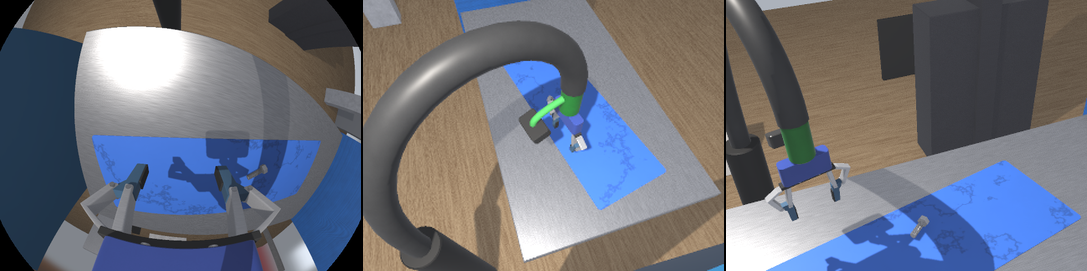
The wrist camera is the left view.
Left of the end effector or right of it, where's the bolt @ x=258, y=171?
I'm going with right.
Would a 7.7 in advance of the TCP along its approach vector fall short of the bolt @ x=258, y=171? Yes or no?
No
